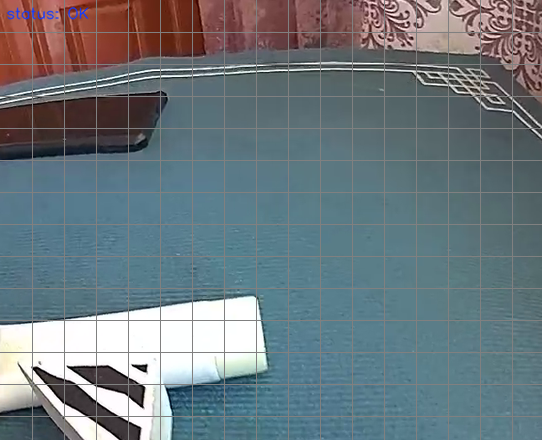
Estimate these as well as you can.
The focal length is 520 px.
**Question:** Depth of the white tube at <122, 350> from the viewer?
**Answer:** 0.139 meters.

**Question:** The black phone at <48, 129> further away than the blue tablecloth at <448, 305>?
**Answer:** Yes.

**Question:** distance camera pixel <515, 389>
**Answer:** 0.156 meters.

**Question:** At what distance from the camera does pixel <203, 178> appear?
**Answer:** 0.263 meters.

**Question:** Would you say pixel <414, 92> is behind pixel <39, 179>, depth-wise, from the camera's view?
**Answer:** Yes.

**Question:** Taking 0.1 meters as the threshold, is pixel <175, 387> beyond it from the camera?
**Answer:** Yes.

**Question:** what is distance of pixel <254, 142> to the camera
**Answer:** 0.295 meters.

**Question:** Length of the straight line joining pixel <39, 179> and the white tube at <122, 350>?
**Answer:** 0.170 meters.

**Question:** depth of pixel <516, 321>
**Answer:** 0.182 meters.

